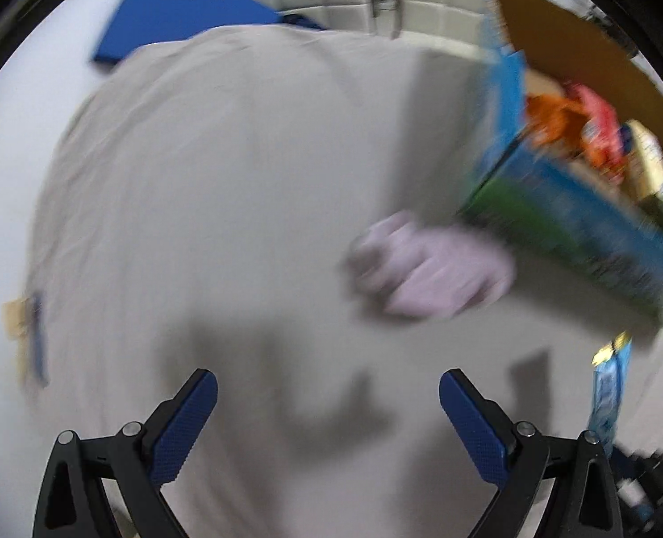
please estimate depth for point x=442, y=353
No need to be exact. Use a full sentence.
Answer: The estimated depth of point x=442, y=353 from the camera is 15 centimetres.
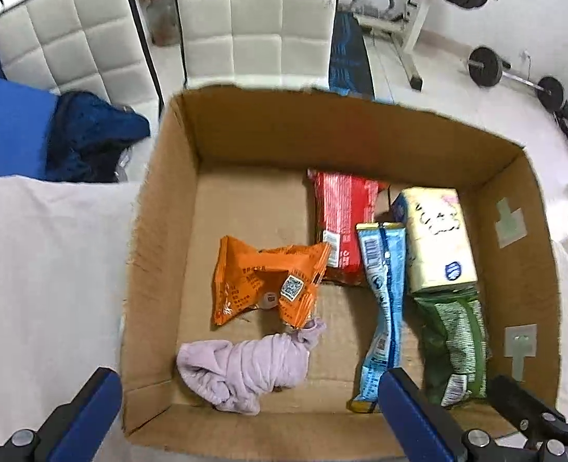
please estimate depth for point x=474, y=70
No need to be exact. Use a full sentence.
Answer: The estimated depth of point x=474, y=70 from the camera is 143 centimetres.
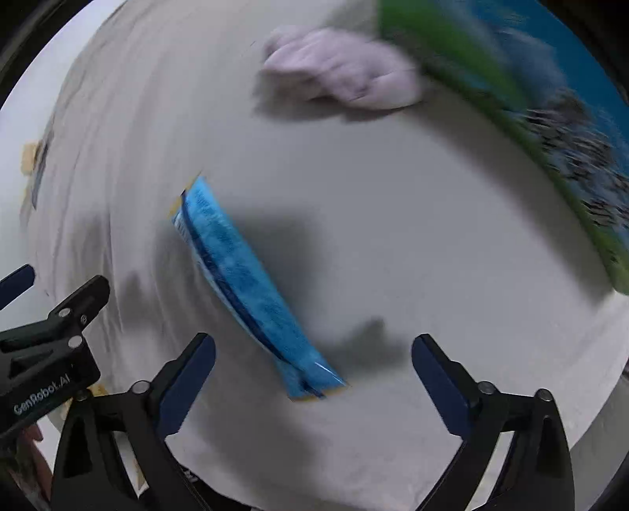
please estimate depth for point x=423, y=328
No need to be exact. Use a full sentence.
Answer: The estimated depth of point x=423, y=328 from the camera is 11 centimetres.
